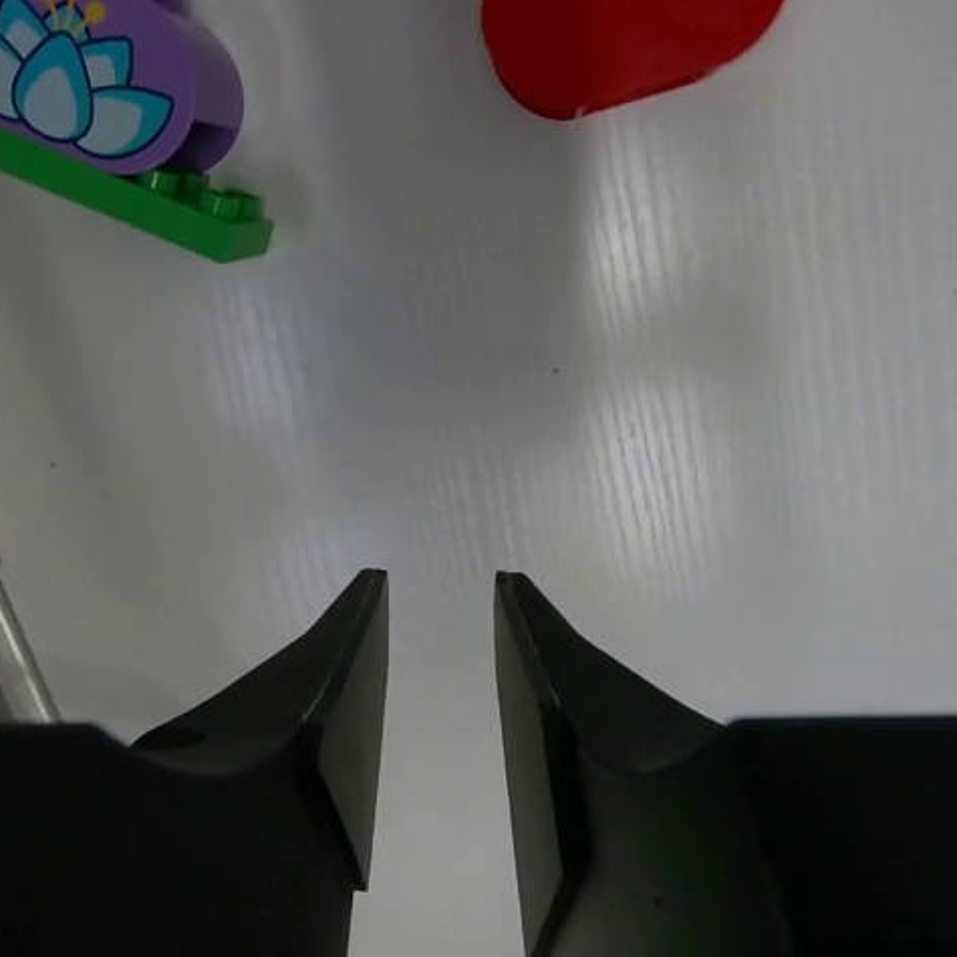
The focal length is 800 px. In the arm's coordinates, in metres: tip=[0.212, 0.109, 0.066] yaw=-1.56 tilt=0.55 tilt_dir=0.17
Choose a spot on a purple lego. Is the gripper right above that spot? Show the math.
Purple lego: at (117, 81)
Spot straight below the gripper: (469, 465)
Error right in the image ≈ -0.077 m
Error up in the image ≈ 0.098 m
Image right, in the arm's axes = (cos(yaw), sin(yaw)) = (cos(-1.56), sin(-1.56)) = (0.011, -1.000)
Image up, in the arm's axes = (-sin(yaw), cos(yaw)) = (1.000, 0.011)
Move = error right × image right + error up × image up = -0.077 × (0.011, -1.000) + 0.098 × (1.000, 0.011) = (0.097, 0.078) m
Goal = tip + move = (0.212, 0.109) + (0.097, 0.078) = (0.309, 0.187) m
Length of the move = √(0.097² + 0.078²) = 0.124 m
Lined up (within 0.02 m)? 0.124 ≥ 0.02, so no
